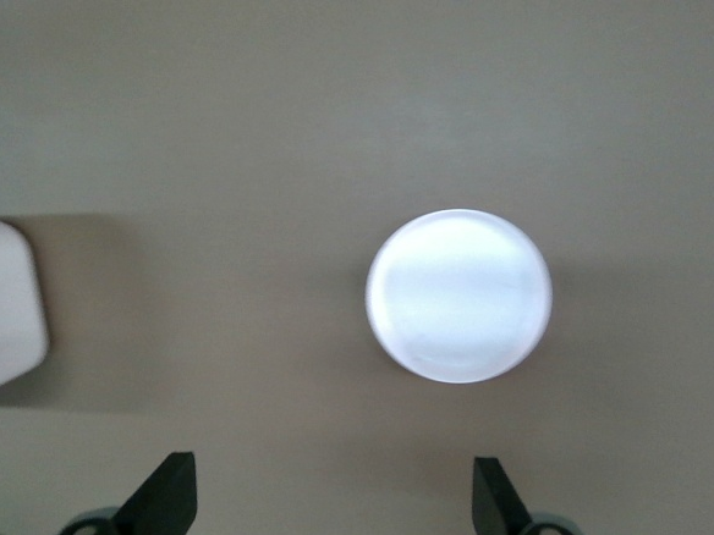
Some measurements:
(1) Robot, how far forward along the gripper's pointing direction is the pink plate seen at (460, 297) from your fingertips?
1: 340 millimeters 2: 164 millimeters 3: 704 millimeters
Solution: 1
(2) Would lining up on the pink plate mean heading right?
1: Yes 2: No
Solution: 1
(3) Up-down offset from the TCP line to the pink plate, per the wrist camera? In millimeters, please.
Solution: Up 18 millimeters
